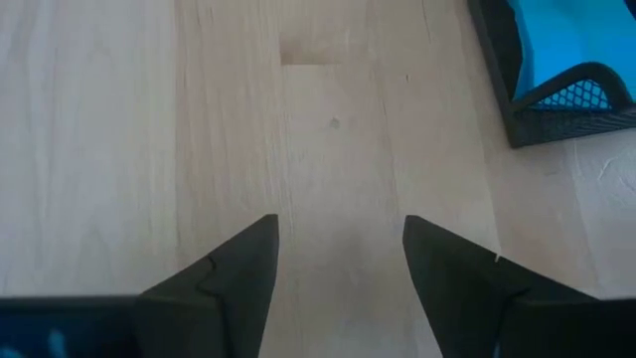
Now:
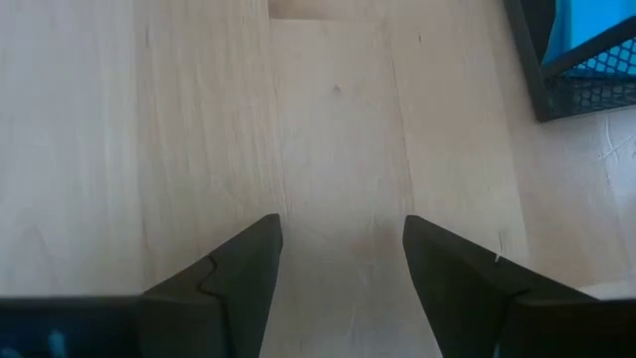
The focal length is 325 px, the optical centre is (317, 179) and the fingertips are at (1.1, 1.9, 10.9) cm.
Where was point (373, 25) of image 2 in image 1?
[366, 67]
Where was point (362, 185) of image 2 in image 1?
[356, 200]
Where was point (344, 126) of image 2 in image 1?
[341, 152]
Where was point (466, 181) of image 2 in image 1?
[446, 199]
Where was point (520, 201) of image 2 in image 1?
[495, 217]
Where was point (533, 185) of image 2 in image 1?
[507, 203]
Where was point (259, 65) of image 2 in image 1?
[272, 102]
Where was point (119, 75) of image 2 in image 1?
[163, 110]
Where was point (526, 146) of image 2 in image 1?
[501, 170]
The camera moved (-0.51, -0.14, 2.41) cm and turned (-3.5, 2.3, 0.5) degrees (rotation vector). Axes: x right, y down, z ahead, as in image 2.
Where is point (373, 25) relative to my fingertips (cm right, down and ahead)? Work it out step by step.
In image 1: (366, 67)
Lens distortion: small
Without the rotation = (366, 67) rotated by (3.5, -2.3, -0.5) degrees = (353, 45)
Shift in x = 353 − 373 = -20 px
Pixels from centre = 353 − 317 = 36 px
Depth = (focal length × move right − pixels from centre × move ahead) ÷ shift = (325 × (-0.51) − 36 × 2.41) ÷ (-20) = (-165.75 − 86.76) ÷ (-20) = -252.51 ÷ (-20) = 12.6 cm
Right of the camera = (x − centre x) × depth ÷ focal length = (373 − 317) × 12.6 ÷ 325 = 2.2 cm
Down from the camera = (y − centre y) × depth ÷ focal length = (25 − 179) × 12.6 ÷ 325 = -6.0 cm
From the fingertips = (right, down, depth) − fingertips = (2.2, -6.0, 12.6) − (1.1, 1.9, 10.9) = (1.1, -7.9, 1.7) cm
Between the fingers? no
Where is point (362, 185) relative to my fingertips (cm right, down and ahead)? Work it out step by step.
In image 1: (356, 200)
Lens distortion: small
Without the rotation = (356, 200) rotated by (3.5, -2.3, -0.5) degrees = (343, 180)
Shift in x = 343 − 362 = -19 px
Pixels from centre = 343 − 317 = 26 px
Depth = (focal length × move right − pixels from centre × move ahead) ÷ shift = (325 × (-0.51) − 26 × 2.41) ÷ (-19) = (-165.75 − 62.66) ÷ (-19) = -228.41 ÷ (-19) = 12.0 cm
Right of the camera = (x − centre x) × depth ÷ focal length = (362 − 317) × 12.0 ÷ 325 = 1.7 cm
Down from the camera = (y − centre y) × depth ÷ focal length = (185 − 179) × 12.0 ÷ 325 = 0.2 cm
From the fingertips = (right, down, depth) − fingertips = (1.7, 0.2, 12.0) − (1.1, 1.9, 10.9) = (0.6, -1.7, 1.1) cm
Between the fingers? no
